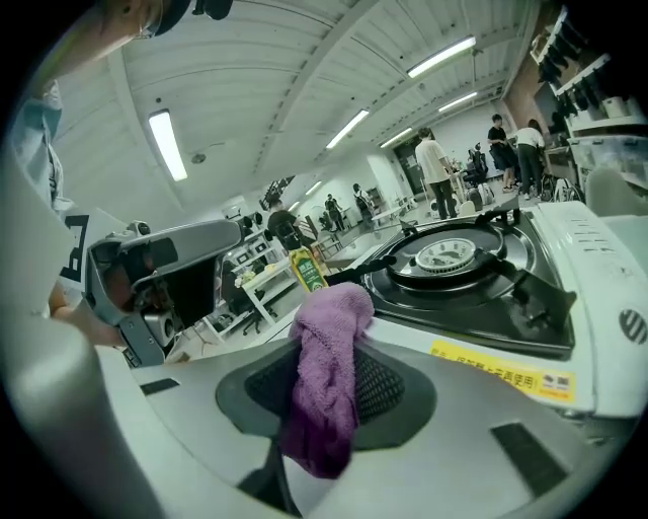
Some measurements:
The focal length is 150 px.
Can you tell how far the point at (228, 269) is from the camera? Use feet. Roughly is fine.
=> About 9 feet
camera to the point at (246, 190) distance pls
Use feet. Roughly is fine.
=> About 11 feet
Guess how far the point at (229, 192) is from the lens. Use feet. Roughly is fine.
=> About 11 feet
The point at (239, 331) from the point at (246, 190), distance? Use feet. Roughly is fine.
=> About 11 feet
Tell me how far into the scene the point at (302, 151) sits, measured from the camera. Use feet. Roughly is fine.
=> About 12 feet
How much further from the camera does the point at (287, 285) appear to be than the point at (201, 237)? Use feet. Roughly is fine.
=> About 11 feet
